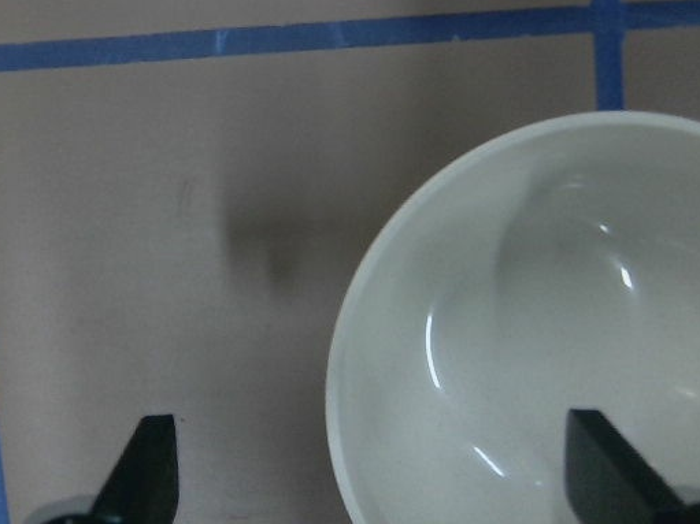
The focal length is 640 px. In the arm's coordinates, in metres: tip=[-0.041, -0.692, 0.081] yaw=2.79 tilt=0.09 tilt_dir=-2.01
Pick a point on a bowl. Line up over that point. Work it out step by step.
Bowl: pixel (567, 270)
Going straight down, the gripper lands at: (350, 344)
Error right in the image ≈ 0.078 m
Error up in the image ≈ 0.028 m
Image right, in the arm's axes = (cos(yaw), sin(yaw)) = (cos(2.79), sin(2.79)) = (-0.939, 0.344)
Image up, in the arm's axes = (-sin(yaw), cos(yaw)) = (-0.344, -0.939)
Move = error right * image right + error up * image up = 0.078 * (-0.939, 0.344) + 0.028 * (-0.344, -0.939) = (-0.083, 0.001) m
Target = tip + move = (-0.041, -0.692) + (-0.083, 0.001) = (-0.124, -0.691) m
Distance to move = sqrt((-0.083)^2 + 0.001^2) = 0.083 m
Lined up before moving (within 0.02 m)? 0.083 >= 0.02, so no
